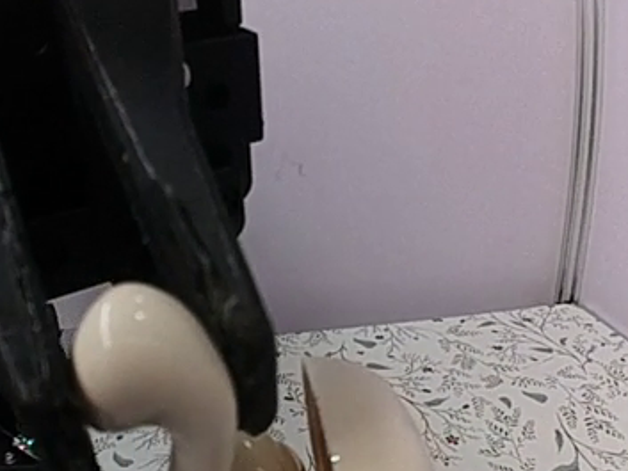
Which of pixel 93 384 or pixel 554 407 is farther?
pixel 554 407

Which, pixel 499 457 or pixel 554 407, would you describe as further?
pixel 554 407

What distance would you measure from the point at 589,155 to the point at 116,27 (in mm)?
906

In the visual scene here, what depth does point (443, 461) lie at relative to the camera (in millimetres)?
526

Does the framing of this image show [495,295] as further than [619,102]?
Yes

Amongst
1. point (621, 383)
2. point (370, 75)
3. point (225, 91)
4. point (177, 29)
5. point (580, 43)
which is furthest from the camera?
point (580, 43)

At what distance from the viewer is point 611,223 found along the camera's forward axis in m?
0.829

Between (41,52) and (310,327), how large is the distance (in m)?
0.779

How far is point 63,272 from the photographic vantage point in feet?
0.364

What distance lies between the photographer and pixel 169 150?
0.212 feet

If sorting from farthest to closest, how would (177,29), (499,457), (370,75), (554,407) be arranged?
(370,75)
(554,407)
(499,457)
(177,29)

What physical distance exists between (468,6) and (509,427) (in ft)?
1.782

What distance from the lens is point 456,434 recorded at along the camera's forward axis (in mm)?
565

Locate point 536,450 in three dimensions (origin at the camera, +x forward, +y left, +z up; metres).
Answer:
(0.536, -0.220, -0.201)

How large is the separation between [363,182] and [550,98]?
1.041 feet

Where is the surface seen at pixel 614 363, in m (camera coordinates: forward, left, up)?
(0.697, -0.386, -0.153)

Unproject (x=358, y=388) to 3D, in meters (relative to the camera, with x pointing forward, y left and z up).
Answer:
(0.081, -0.006, -0.021)

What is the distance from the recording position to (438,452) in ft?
1.768

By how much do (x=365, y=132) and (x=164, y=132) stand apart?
0.744m

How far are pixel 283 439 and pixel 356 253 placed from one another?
34.1 cm

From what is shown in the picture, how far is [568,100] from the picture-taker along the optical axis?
2.799ft

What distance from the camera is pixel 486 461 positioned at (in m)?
0.522

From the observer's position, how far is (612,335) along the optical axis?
0.774 meters
